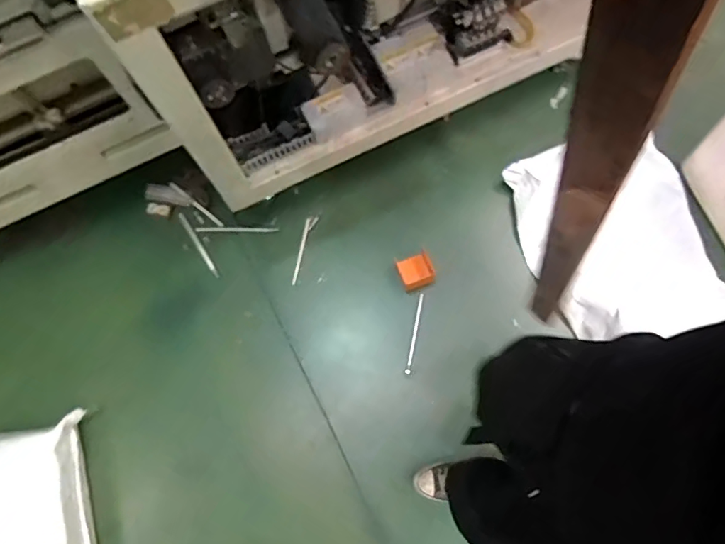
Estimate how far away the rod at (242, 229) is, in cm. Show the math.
Edges: (195, 229), (278, 230)
Actual span ≈ 25.9 cm
Span in pixels = √((278 − 195)² + (230 − 229)²) = 83 px
Focal length ≈ 500 px
Distance from the camera = focal length × actual span / span in pixels = 500 × 25.9 / 83 = 156.0 cm
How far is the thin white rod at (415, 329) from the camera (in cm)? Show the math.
Edges: (422, 292), (407, 375)
Actual span ≈ 25.3 cm
Span in pixels = √((422 − 407)² + (375 − 292)²) = 84 px
Distance from the camera = focal length × actual span / span in pixels = 500 × 25.3 / 84 = 150.6 cm
